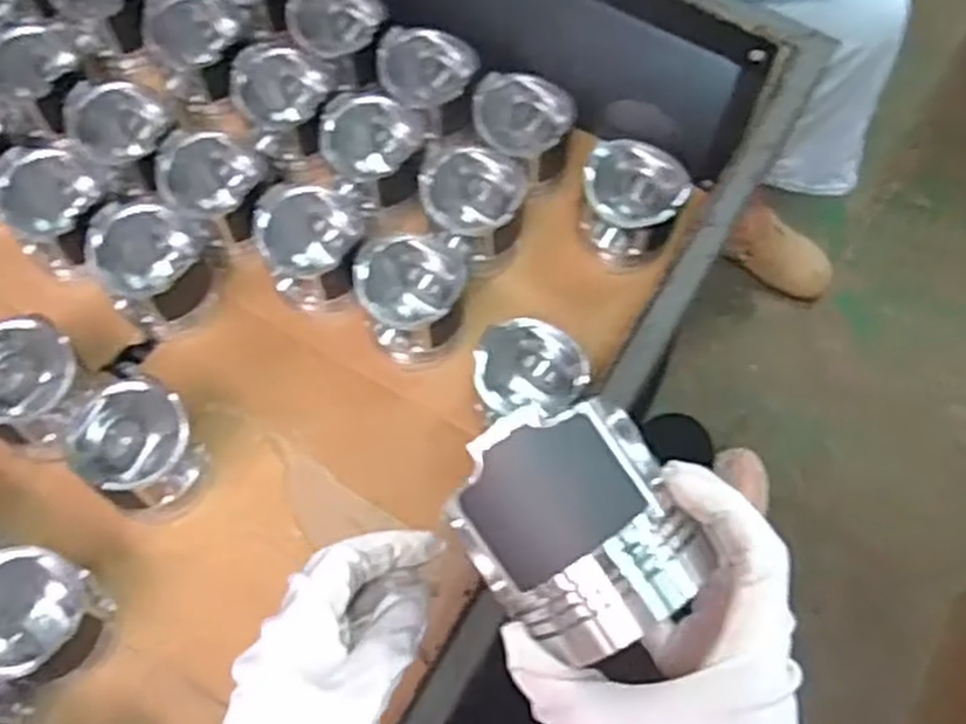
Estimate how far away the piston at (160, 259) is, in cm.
72.3
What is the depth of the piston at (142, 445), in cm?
66.6
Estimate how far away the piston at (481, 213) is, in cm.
76.4
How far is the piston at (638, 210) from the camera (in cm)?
77.0
